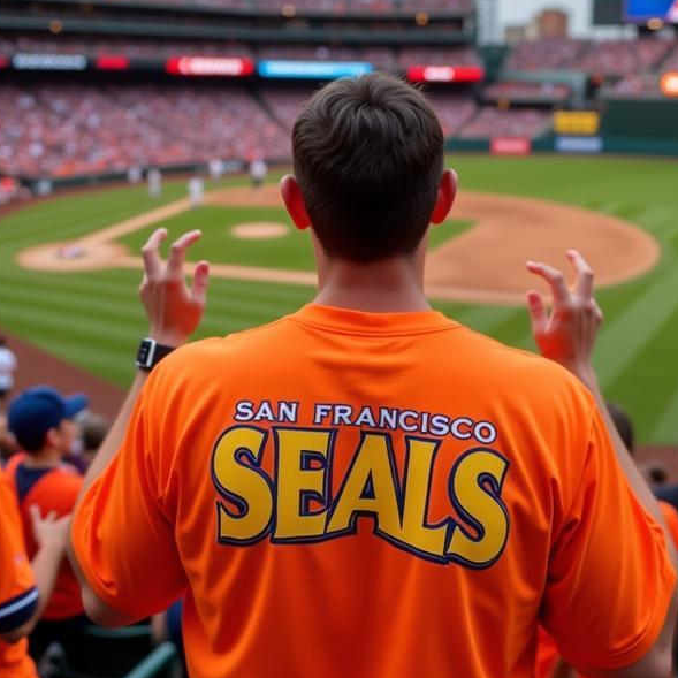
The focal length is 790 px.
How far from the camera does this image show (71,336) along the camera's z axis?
17900 mm

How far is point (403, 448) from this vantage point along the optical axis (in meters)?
1.58

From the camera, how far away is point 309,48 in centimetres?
5940

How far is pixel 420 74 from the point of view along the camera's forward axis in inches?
2254

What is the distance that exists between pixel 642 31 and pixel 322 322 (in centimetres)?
6447

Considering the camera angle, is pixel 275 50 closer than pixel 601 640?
No

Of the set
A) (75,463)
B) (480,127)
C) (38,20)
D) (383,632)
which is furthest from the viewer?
(480,127)

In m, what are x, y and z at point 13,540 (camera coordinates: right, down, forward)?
(-1.22, 0.75, 3.07)

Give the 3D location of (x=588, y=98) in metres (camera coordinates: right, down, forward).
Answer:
(18.85, -18.18, 57.82)

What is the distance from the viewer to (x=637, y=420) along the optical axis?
1321cm

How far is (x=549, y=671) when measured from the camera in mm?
3453

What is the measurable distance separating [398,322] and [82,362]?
51.7ft

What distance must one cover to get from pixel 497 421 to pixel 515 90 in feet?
206

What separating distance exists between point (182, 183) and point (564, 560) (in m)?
40.2

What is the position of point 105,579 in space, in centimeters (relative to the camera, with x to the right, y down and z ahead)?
(-53, 54, 187)

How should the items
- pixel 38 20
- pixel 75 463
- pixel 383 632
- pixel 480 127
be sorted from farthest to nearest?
pixel 480 127 → pixel 38 20 → pixel 75 463 → pixel 383 632

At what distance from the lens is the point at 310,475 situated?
1590 mm

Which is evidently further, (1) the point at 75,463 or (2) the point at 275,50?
(2) the point at 275,50

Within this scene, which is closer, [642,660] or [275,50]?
[642,660]

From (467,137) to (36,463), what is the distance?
52130mm

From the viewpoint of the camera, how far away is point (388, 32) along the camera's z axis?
200ft

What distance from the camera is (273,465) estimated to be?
1.60m

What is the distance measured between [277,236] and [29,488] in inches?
890
